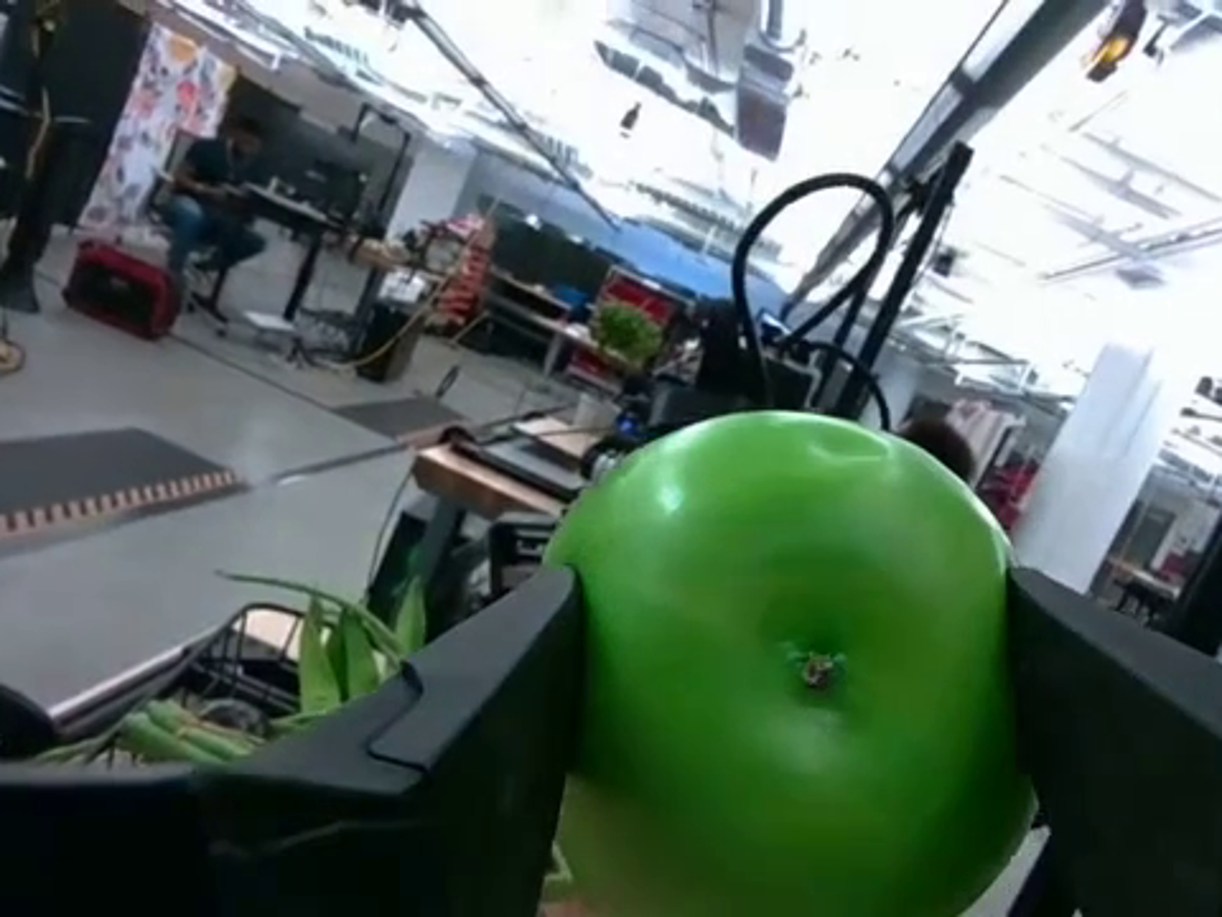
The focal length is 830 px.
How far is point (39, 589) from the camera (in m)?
2.039
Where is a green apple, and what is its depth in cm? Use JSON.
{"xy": [795, 785], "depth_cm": 8.9}
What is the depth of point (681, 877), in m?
0.090
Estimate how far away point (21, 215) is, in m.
3.658
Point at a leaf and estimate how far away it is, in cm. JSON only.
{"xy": [314, 676], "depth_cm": 56.8}
